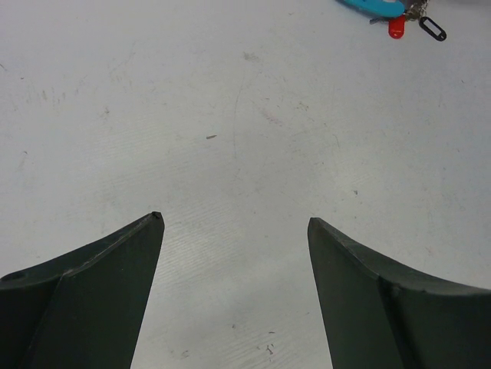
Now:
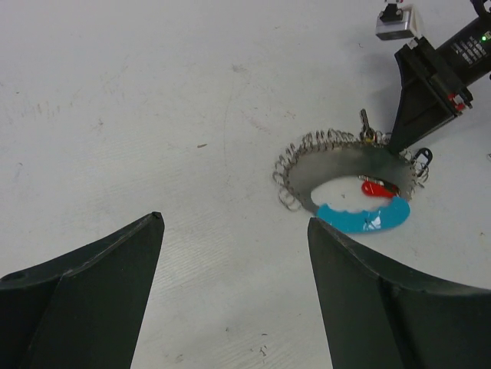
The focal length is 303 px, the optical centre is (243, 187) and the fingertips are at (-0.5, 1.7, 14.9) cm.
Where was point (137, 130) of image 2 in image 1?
[145, 119]
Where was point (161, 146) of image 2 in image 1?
[169, 136]
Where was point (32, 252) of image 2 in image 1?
[37, 243]
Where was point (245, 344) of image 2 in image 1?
[252, 341]
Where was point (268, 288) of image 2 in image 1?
[277, 285]
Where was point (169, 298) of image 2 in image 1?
[175, 293]
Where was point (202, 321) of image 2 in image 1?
[208, 317]
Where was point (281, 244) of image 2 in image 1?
[290, 241]
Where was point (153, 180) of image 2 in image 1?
[160, 171]
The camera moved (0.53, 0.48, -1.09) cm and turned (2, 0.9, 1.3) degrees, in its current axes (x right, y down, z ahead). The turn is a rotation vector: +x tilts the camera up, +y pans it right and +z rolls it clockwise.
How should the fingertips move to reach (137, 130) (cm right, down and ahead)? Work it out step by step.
Same point in image 1: (145, 119)
Lens distortion: small
With the camera's turn undone = (145, 119) rotated by (-2, -0.9, -1.3) degrees = (139, 132)
Parallax in x = 139 - 137 = 2 px, too small to triangulate
Estimated depth ≈ 36.6 cm
Right of the camera = (x - centre x) · depth / focal length = (137 - 243) · 36.6 / 303 = -12.8 cm
Down from the camera = (y - centre y) · depth / focal length = (130 - 187) · 36.6 / 303 = -6.9 cm
Offset = (right, down, depth) - fingertips = (-12.8, -6.9, 36.6) - (-0.5, 1.7, 14.9) = (-12.3, -8.6, 21.7) cm
Would closing now pinch that exact spot? no
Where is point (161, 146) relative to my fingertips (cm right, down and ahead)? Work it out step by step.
Same point in image 1: (169, 136)
Lens distortion: small
With the camera's turn undone = (169, 136) rotated by (-2, -0.9, -1.3) degrees = (163, 148)
Parallax in x = 163 - 161 = 2 px, too small to triangulate
Estimated depth ≈ 36.3 cm
Right of the camera = (x - centre x) · depth / focal length = (161 - 243) · 36.3 / 303 = -9.8 cm
Down from the camera = (y - centre y) · depth / focal length = (146 - 187) · 36.3 / 303 = -4.9 cm
Offset = (right, down, depth) - fingertips = (-9.8, -4.9, 36.3) - (-0.5, 1.7, 14.9) = (-9.3, -6.6, 21.4) cm
Would closing now pinch that exact spot? no
